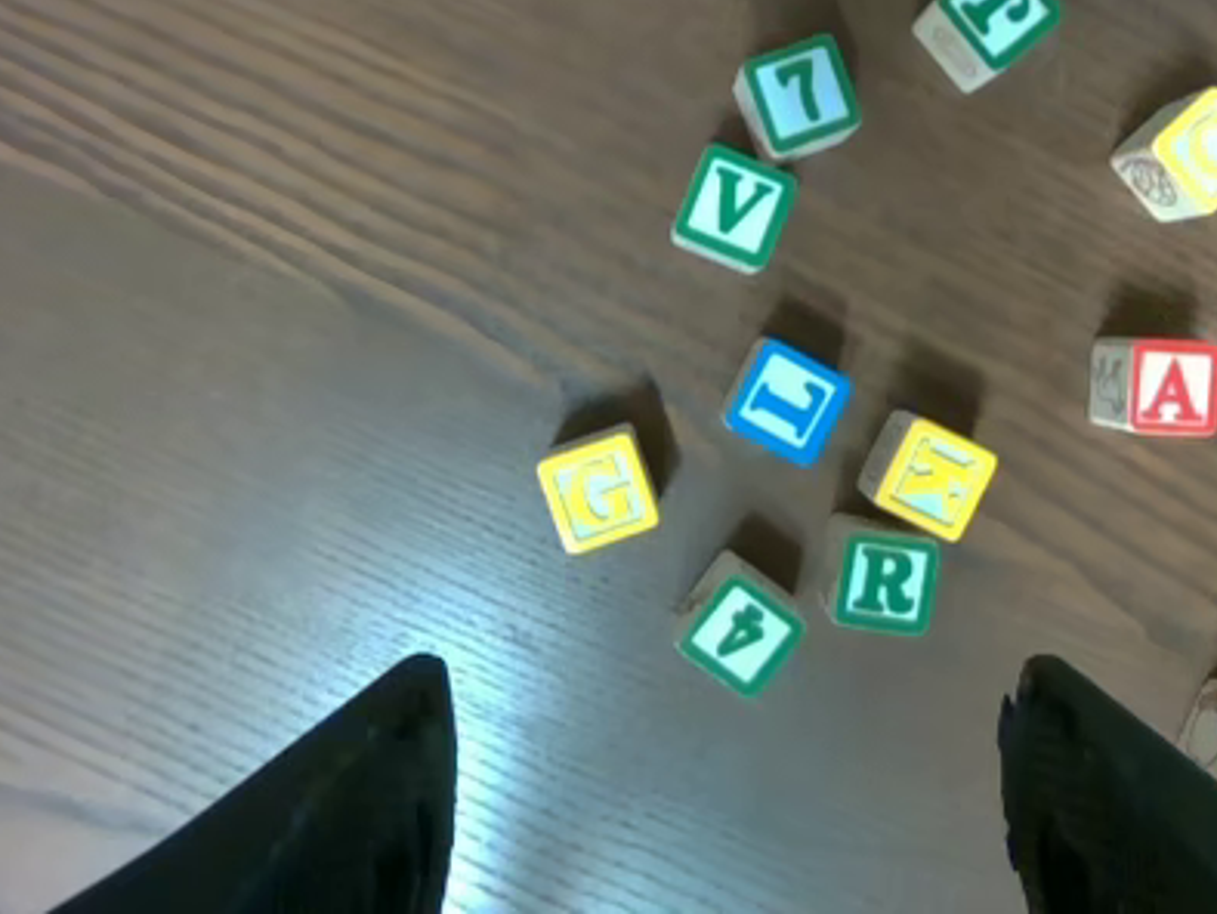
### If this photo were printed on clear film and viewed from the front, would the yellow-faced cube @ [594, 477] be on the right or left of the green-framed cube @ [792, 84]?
left

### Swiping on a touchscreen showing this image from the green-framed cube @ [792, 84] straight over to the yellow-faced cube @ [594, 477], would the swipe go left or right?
left

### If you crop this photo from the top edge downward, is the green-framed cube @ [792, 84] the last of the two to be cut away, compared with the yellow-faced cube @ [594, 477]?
no

